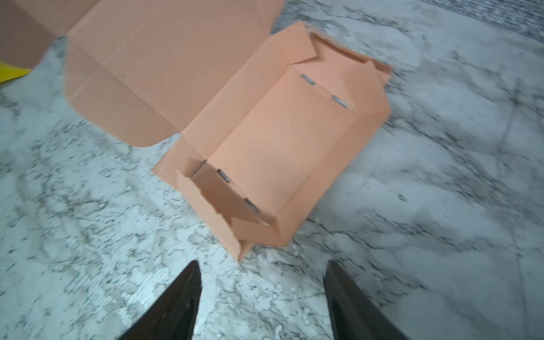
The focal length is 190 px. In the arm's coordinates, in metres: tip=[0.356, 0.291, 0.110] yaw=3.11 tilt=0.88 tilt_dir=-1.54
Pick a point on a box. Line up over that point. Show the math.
Box: pixel (276, 105)
Spot straight below the gripper: (272, 264)
Gap right in the picture ≈ 0.006 m
Gap up in the picture ≈ 0.153 m
Picture right, in the arm's axes = (cos(yaw), sin(yaw)) = (cos(3.11), sin(3.11)) = (-1.000, 0.032)
Picture up, in the arm's axes = (-sin(yaw), cos(yaw)) = (-0.032, -1.000)
Move = gap right × picture right + gap up × picture up = 0.006 × (-1.000, 0.032) + 0.153 × (-0.032, -1.000) = (-0.011, -0.153) m
New position = tip + move = (0.356, 0.291) + (-0.011, -0.153) = (0.345, 0.138) m
Length of the move = √((-0.011)² + (-0.153)²) = 0.153 m
Lined up to begin with (within 0.02 m)? 0.153 ≥ 0.02, so no
